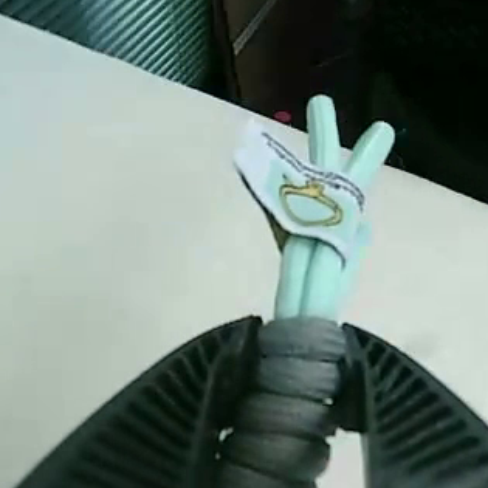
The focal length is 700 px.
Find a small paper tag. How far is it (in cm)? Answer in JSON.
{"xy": [312, 202], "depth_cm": 15.7}
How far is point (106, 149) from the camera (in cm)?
43.7
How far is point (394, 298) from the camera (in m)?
0.384
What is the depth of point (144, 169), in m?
0.430
